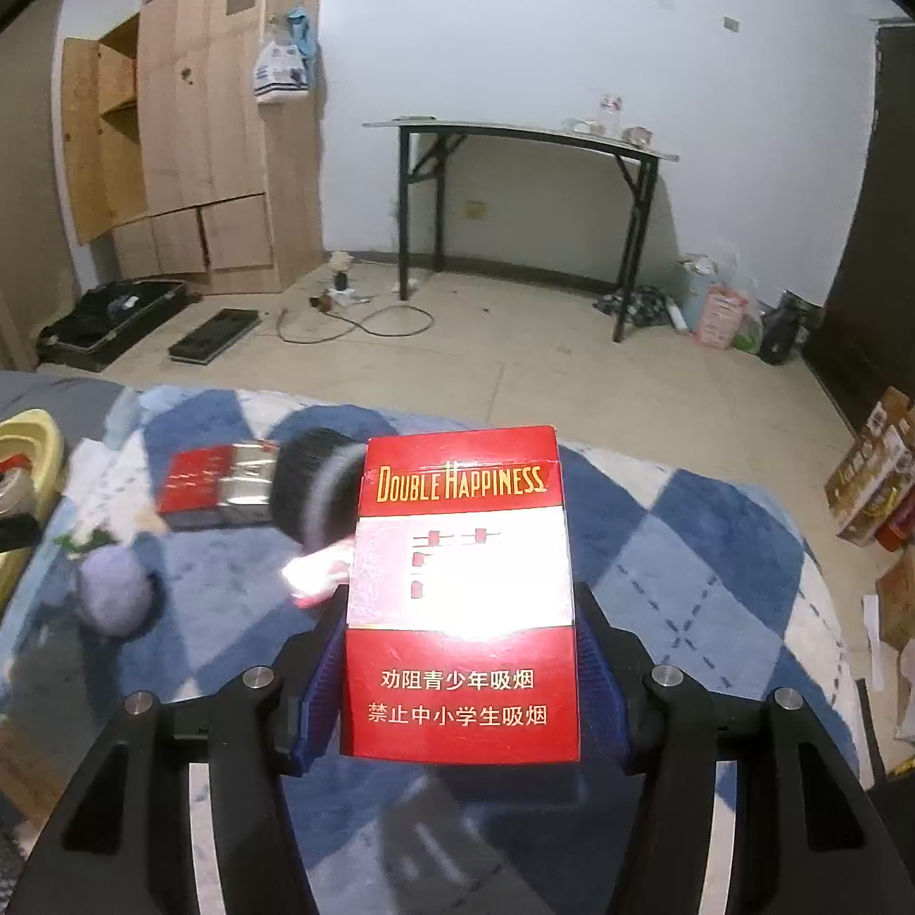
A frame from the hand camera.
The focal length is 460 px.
If only the left half of the picture were kept, would the dark round sponge be cropped out? Answer in JSON. -> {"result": "no"}
Which way should the dark round sponge slide to get closer to the centre of the photo, left or right? Answer in JSON. -> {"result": "right"}
